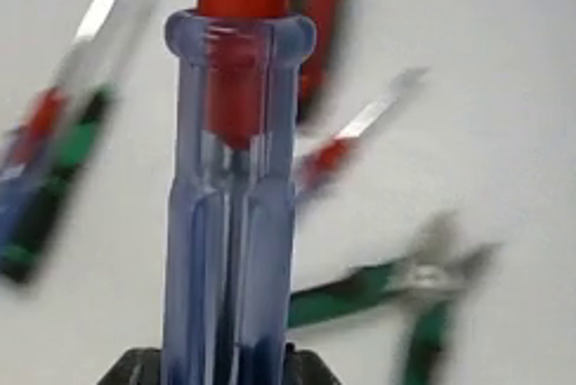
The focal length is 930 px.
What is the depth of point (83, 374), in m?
0.400
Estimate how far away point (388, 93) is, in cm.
39.1
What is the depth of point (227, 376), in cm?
13.1
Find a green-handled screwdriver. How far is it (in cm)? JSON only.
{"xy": [20, 260], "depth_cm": 40.7}
